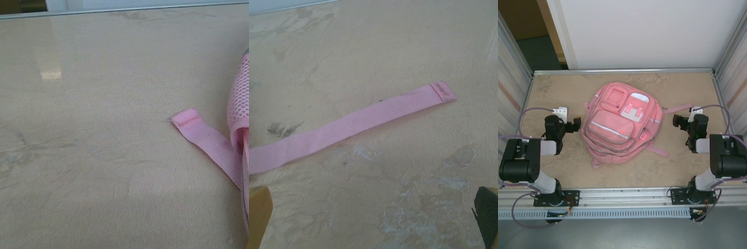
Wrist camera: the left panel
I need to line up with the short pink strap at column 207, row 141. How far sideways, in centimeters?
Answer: Maybe 7.2 cm right.
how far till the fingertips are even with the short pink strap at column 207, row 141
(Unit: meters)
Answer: Estimated 0.120 m.
